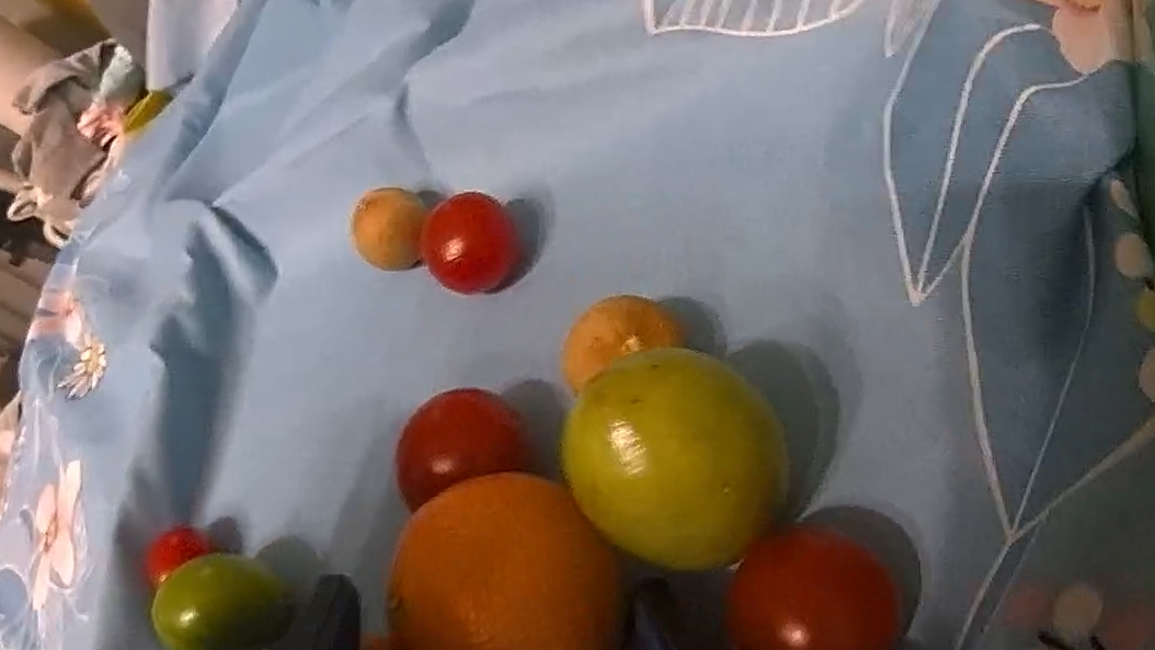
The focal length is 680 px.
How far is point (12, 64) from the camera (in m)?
0.787
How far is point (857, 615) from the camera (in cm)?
8.6
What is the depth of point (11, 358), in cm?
192.4
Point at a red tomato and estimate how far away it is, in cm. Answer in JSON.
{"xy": [808, 600], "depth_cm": 9.0}
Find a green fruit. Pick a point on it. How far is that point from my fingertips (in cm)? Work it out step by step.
Where the fingertips would meet: pixel (497, 604), depth ≈ 12.9 cm
Green fruit: pixel (673, 452), depth ≈ 9.5 cm
Ahead = object depth - fingertip depth = 9.5 - 12.9 = -3.4 cm
Right of the fingertips ≈ 2.5 cm
Down from the fingertips ≈ -3.2 cm
Straight-line distance = √(ahead² + right² + down²) = √((-3.4)² + 2.5² + (-3.2)²) = 5.3 cm
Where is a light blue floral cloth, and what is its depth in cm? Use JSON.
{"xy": [765, 1], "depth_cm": 13.9}
